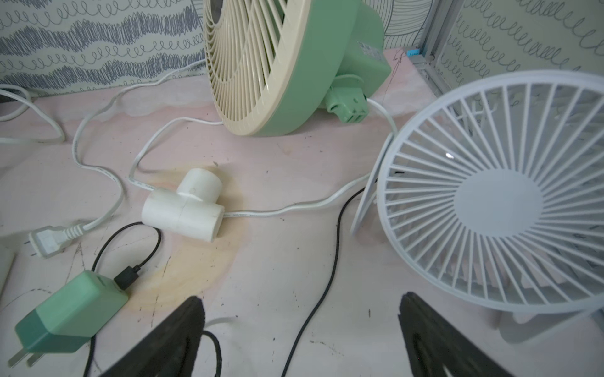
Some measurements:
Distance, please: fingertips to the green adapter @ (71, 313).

176 mm

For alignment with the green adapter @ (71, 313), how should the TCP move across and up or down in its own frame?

Left 164 mm / down 56 mm

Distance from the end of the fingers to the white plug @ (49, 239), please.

280 mm

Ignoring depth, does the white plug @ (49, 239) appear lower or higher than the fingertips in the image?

Higher

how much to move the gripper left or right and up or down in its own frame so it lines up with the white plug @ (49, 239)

Left 254 mm / down 53 mm

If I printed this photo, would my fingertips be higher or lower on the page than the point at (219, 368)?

Higher

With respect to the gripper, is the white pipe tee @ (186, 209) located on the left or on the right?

Left

